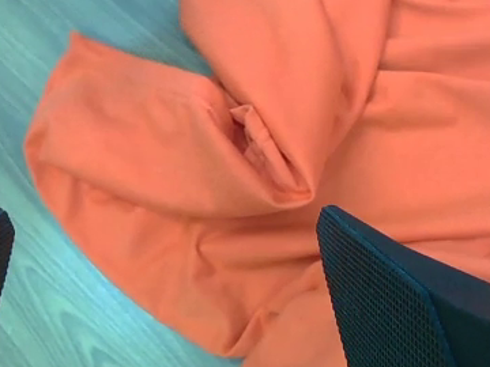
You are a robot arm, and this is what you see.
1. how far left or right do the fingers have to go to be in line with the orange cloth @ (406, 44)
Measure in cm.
15.4 centimetres right
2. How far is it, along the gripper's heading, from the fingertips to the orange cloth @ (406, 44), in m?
Around 0.199 metres
